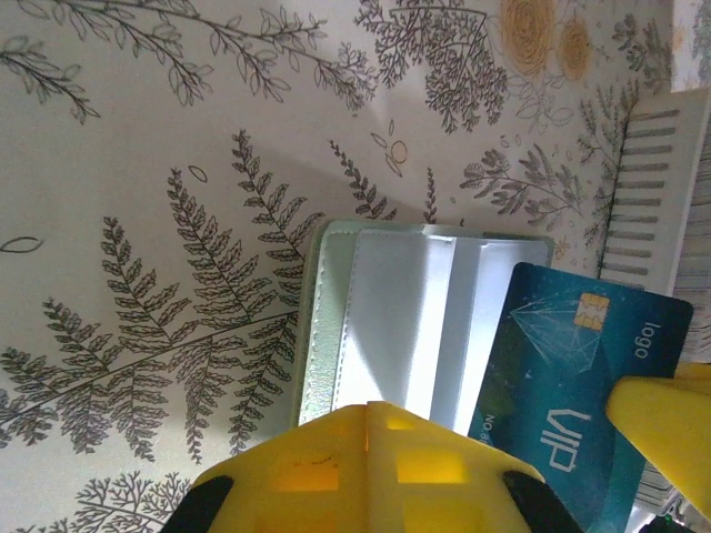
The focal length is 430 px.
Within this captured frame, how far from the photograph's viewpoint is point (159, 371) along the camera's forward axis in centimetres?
10.7

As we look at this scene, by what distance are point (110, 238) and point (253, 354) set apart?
4.9 cm

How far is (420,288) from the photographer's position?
0.154 meters

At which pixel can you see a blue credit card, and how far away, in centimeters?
(567, 378), 14.0 centimeters

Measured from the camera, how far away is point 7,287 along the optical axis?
86 millimetres

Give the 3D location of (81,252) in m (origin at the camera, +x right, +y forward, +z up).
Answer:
(-0.060, 0.093, 0.003)

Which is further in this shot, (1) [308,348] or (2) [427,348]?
(2) [427,348]

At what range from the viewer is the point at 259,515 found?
0.194ft

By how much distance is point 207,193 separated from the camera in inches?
4.24

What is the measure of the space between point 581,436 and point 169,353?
0.127 m

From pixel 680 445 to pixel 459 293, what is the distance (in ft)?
0.258

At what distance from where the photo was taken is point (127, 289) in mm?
100

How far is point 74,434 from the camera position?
0.098 m

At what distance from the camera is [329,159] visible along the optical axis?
5.06 inches

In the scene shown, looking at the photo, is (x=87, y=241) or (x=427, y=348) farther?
(x=427, y=348)

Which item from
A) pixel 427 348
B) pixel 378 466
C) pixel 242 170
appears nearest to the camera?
pixel 378 466

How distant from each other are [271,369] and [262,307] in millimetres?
20

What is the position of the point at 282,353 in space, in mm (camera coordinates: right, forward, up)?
(-23, 130, -26)
